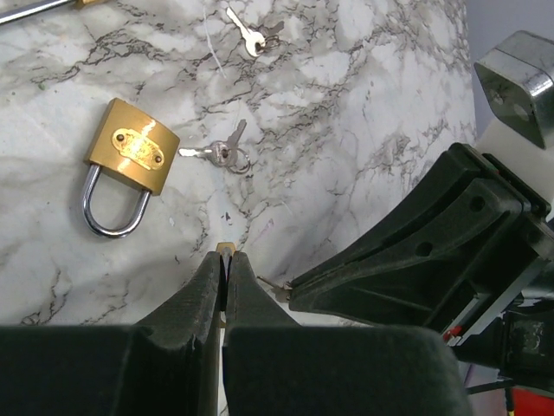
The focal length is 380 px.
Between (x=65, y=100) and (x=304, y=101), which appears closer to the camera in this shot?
(x=65, y=100)

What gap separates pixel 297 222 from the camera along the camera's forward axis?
273mm

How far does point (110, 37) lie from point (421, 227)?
0.183 metres

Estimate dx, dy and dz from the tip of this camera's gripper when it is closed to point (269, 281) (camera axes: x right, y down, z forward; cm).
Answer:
(1.4, 2.7, 9.8)

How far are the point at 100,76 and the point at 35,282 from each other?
0.303 feet

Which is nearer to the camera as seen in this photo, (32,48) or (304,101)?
(32,48)

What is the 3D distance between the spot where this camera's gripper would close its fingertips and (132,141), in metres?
0.067

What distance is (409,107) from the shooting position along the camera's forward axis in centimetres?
43.6

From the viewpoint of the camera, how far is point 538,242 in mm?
176

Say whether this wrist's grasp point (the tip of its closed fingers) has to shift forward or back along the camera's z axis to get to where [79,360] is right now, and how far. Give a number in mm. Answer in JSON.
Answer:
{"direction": "back", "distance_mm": 117}

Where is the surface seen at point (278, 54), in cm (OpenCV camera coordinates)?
(0.0, -10.5, 25.9)

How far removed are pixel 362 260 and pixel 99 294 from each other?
0.138 m

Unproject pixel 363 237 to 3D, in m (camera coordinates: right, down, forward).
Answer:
(0.049, 0.017, 0.220)

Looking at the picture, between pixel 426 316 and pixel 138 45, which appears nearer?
pixel 138 45

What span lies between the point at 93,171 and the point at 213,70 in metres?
0.097

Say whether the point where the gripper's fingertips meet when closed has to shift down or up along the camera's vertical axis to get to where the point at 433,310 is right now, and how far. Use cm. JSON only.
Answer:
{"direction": "down", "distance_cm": 3.7}

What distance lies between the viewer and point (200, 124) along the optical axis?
205 mm

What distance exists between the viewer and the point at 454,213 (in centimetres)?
19.2

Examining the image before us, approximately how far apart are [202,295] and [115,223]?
0.298 feet

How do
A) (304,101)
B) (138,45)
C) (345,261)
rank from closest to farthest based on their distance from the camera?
(138,45)
(345,261)
(304,101)

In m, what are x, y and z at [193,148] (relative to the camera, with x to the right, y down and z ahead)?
(-0.045, -0.032, 0.201)

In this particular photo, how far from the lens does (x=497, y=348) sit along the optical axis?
1.453 feet

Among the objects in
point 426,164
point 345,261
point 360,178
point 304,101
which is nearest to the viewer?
point 345,261

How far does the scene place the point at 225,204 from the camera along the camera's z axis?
0.219m

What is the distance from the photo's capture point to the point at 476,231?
0.598 ft

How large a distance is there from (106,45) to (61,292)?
110 millimetres

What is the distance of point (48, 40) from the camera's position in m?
0.145
